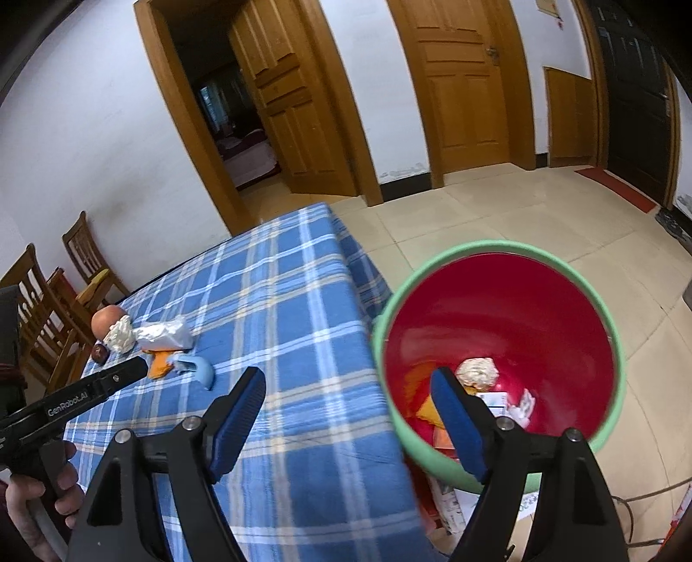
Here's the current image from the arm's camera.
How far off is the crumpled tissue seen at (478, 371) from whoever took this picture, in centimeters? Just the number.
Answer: 36.4
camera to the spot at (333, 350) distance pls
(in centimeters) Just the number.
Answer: 20.6
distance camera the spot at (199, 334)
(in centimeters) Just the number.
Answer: 27.2
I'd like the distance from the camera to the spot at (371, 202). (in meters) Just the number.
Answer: 1.592
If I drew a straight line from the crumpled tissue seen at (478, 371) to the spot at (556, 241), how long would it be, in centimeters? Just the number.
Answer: 107.4
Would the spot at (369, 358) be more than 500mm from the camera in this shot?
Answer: No
